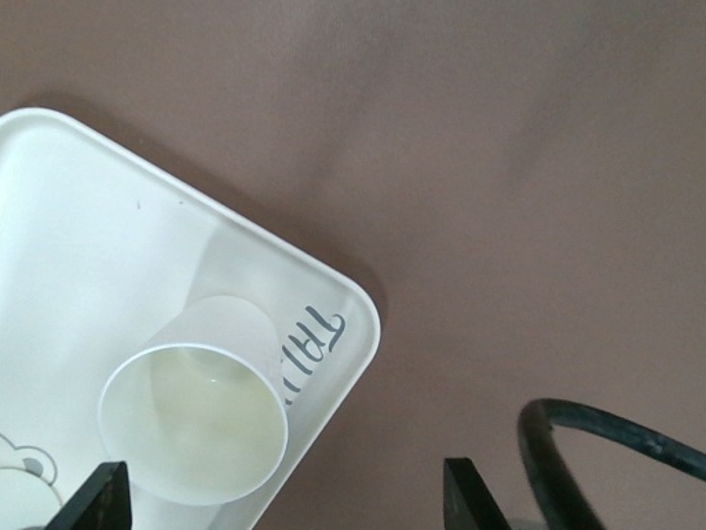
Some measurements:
**Gripper aimed at the cup at 190,409, within 4 cm?**
no

**How far is the tray at 75,247 from the end of the gripper fingers?**
17.8 cm

